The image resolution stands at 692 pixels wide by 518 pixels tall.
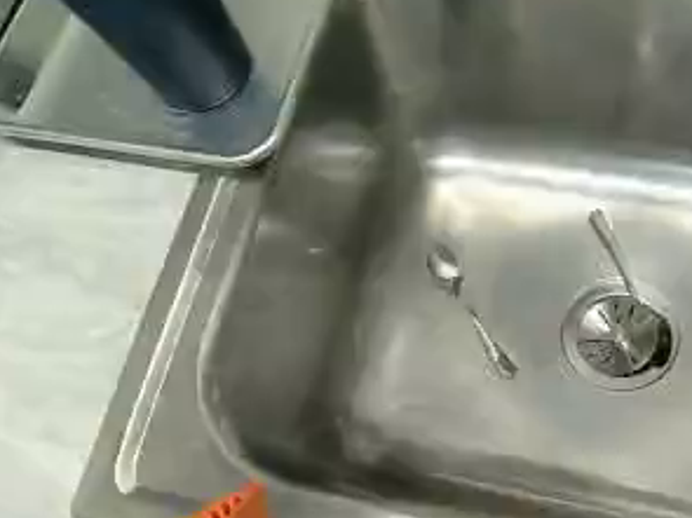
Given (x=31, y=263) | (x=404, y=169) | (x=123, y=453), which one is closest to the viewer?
(x=123, y=453)

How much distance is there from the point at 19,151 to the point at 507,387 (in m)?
0.425

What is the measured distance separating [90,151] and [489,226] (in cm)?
33.8

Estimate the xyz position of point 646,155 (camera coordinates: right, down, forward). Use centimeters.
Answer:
(29.3, -10.6, 53.1)

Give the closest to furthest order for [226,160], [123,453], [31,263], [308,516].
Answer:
[308,516] < [123,453] < [226,160] < [31,263]

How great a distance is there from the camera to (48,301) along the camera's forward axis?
427 mm

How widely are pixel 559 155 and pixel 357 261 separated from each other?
9.10 inches

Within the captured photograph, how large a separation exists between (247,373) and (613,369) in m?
0.329

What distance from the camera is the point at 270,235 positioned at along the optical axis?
1.408ft

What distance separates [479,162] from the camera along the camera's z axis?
0.598 meters

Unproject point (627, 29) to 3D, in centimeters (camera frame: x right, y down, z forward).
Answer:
(22.3, -18.4, 44.6)

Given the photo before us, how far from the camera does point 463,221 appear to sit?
587 millimetres

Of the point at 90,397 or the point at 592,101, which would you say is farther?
the point at 592,101

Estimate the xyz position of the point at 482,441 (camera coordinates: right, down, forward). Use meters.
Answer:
(0.123, 0.170, 0.497)

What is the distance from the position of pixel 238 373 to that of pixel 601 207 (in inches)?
15.11

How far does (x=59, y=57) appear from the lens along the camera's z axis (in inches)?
20.36

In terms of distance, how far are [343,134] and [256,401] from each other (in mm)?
238

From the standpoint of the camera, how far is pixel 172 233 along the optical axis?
1.383 feet

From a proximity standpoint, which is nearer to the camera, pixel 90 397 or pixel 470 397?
pixel 90 397

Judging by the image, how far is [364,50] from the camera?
1.682 feet

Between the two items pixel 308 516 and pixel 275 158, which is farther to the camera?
pixel 275 158

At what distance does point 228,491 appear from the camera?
13.13 inches

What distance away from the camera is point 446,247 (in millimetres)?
581
